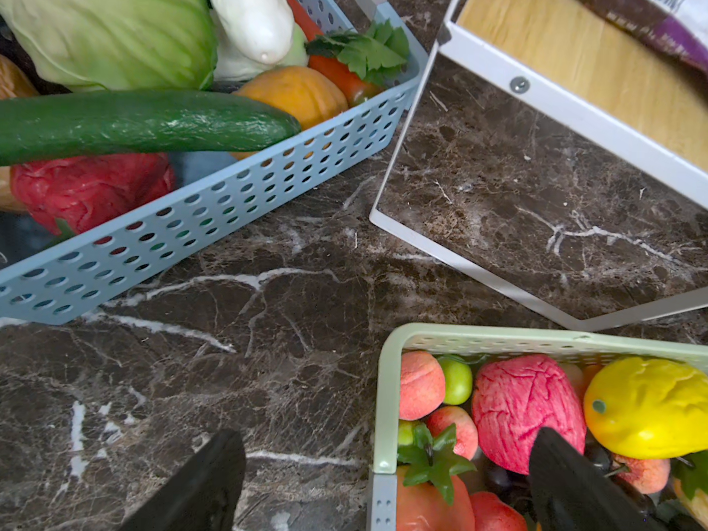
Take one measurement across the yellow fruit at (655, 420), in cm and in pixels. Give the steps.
Real size ≈ 5.9 cm
Endpoints: (652, 458), (662, 359)
Apparent size = √((662 − 652)² + (458 − 359)²) = 100 px
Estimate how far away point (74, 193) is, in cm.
17.7
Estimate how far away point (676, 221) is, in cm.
35.8
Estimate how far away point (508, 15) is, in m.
0.141
